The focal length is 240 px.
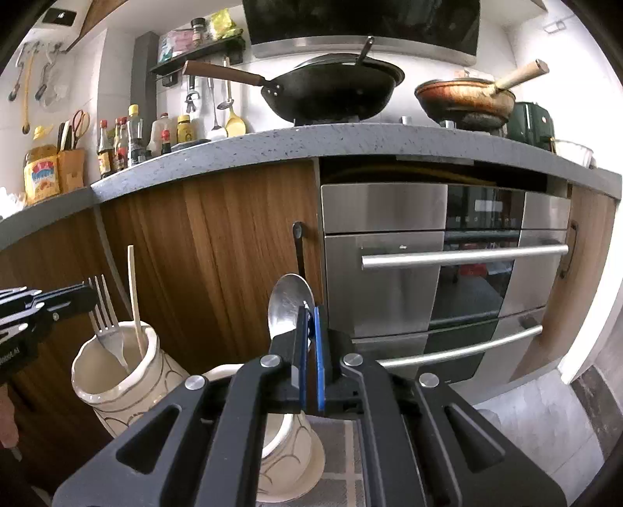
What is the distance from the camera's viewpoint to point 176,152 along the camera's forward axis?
29.9 centimetres

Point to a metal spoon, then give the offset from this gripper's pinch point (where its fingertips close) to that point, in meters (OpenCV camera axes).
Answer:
(288, 308), offset (-0.014, -0.003, 0.019)

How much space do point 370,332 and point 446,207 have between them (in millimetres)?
264

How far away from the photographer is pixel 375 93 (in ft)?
1.474

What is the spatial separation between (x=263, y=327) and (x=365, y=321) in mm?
194

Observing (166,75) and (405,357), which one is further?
(166,75)

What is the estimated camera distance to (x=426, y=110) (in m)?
0.550

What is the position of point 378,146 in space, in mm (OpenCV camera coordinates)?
(90, -142, 280)

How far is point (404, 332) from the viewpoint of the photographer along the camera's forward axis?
42.9 centimetres

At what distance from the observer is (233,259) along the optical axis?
391 mm

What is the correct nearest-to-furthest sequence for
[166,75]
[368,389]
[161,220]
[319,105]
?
[368,389] < [161,220] < [319,105] < [166,75]

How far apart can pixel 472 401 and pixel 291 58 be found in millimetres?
1381

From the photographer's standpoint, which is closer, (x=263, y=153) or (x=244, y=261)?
(x=263, y=153)

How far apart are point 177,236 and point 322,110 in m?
0.415

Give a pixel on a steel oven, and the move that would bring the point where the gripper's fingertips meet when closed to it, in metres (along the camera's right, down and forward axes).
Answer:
[448, 257], offset (0.210, -0.033, 0.189)

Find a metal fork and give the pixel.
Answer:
[102,312]

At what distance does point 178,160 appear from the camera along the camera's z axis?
301 millimetres

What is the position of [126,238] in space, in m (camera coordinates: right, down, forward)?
(-0.374, -0.037, 0.389)

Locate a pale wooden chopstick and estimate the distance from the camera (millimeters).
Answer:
[134,296], 141 millimeters

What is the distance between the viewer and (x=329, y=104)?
0.465 m

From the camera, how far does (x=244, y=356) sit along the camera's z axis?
18.97 inches
